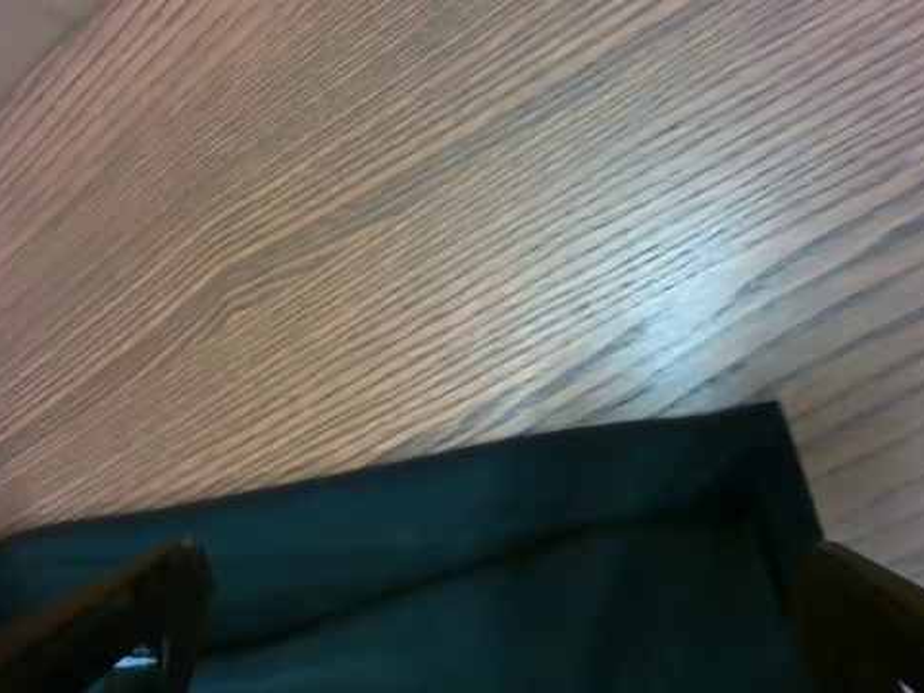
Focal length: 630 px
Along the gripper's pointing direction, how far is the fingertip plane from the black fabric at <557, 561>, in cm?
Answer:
To be level with the black fabric at <557, 561>, the gripper must still advance 9.3 cm.
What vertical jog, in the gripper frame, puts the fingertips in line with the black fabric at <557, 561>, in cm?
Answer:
The TCP, moving up or down in gripper coordinates to center on the black fabric at <557, 561>, needs to go 8.6 cm down.
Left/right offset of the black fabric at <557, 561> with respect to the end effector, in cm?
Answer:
With respect to the gripper tips, the lateral displacement of the black fabric at <557, 561> is 2.0 cm right.
